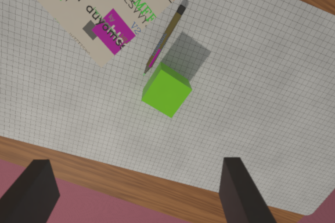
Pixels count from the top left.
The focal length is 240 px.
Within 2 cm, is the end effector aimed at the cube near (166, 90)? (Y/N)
N
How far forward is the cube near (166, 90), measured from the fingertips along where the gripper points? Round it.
~25 cm
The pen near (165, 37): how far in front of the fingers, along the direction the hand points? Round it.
~30 cm
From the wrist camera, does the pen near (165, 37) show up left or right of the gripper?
right
